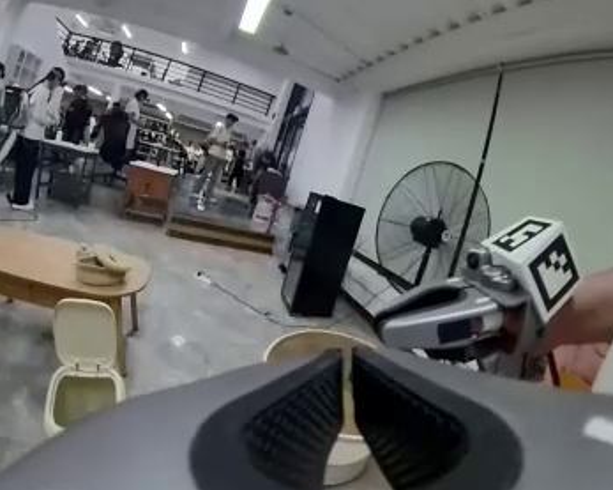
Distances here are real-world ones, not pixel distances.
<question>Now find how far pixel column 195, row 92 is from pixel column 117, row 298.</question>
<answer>4.8 m</answer>
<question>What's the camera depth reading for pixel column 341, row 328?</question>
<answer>2.3 m</answer>
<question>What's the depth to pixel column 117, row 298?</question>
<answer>1.0 m</answer>
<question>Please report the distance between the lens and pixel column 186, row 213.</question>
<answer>3.6 m</answer>
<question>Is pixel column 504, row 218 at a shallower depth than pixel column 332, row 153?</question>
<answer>Yes</answer>
